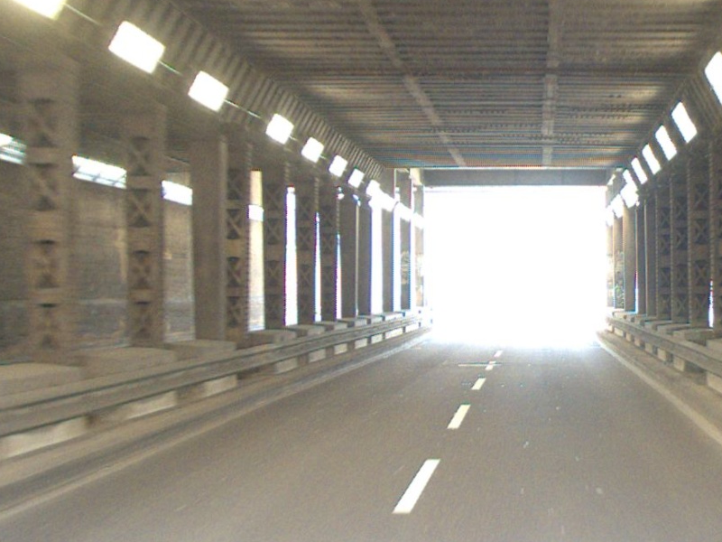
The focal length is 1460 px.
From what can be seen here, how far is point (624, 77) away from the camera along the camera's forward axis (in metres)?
22.9

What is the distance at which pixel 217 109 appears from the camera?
21056mm

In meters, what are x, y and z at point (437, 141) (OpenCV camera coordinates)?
(1.75, -2.83, 33.54)

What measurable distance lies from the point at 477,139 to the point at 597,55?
40.8ft

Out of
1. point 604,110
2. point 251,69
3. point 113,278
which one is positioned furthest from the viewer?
point 113,278

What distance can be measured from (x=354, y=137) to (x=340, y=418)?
1598 centimetres

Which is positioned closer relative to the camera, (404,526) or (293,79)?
(404,526)

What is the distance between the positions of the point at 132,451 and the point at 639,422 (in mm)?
5691

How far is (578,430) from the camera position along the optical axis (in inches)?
606

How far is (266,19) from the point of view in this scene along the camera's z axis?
18252 mm

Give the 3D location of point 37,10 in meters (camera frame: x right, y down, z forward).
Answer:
(-2.95, -2.29, 14.06)

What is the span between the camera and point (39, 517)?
10.6 m

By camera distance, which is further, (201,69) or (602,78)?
(602,78)

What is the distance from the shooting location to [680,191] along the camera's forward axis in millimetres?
29565

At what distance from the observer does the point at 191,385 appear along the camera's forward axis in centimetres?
1832

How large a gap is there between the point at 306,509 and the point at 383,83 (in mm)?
14522

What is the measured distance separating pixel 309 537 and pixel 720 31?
1176 centimetres

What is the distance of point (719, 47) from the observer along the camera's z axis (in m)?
19.2

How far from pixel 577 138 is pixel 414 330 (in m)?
17.9

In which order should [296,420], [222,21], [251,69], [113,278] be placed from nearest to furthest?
[296,420]
[222,21]
[251,69]
[113,278]

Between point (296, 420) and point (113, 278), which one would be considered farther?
point (113, 278)

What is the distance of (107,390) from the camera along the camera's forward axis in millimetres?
14862

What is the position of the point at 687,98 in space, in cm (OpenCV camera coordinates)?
(543, -274, 2390)
